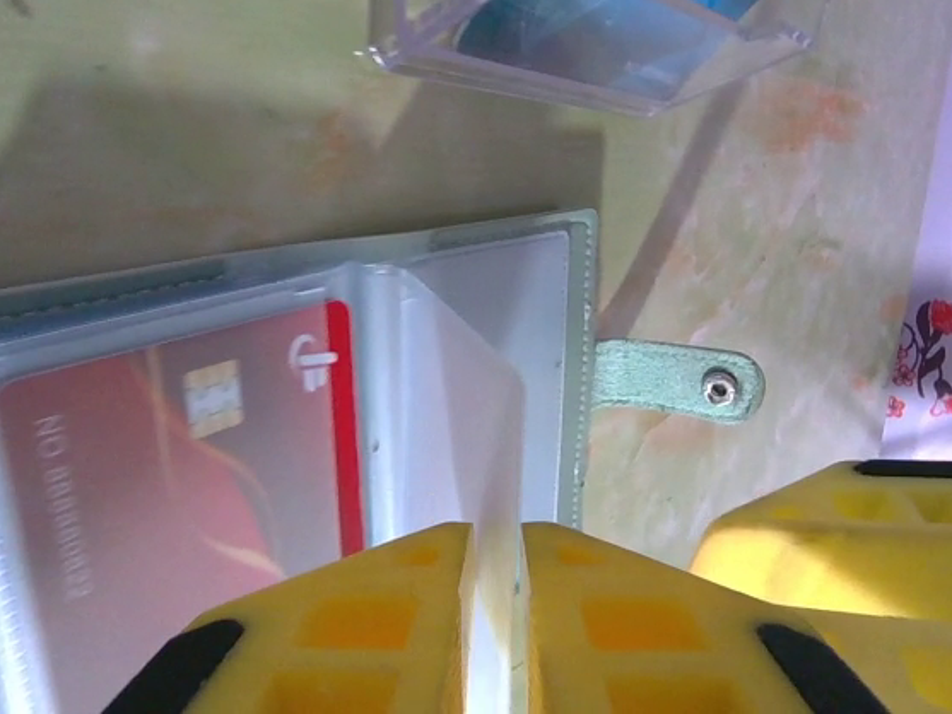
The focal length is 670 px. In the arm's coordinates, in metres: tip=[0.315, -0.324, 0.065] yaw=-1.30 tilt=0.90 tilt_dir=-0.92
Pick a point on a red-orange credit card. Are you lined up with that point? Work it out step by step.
Red-orange credit card: pixel (187, 467)
Going straight down, the gripper lands at: (333, 437)
Offset right in the image ≈ -0.026 m
Offset up in the image ≈ 0.003 m
Image right, in the arm's axes = (cos(yaw), sin(yaw)) = (cos(-1.30), sin(-1.30)) = (0.267, -0.964)
Image up, in the arm's axes = (-sin(yaw), cos(yaw)) = (0.964, 0.267)
Move = offset right · image right + offset up · image up = -0.026 · (0.267, -0.964) + 0.003 · (0.964, 0.267) = (-0.004, 0.026) m
Target = tip + move = (0.315, -0.324) + (-0.004, 0.026) = (0.311, -0.298) m
Length of the move = √((-0.004)² + 0.026²) = 0.026 m
Lined up (within 0.02 m)? 0.026 ≥ 0.02, so no
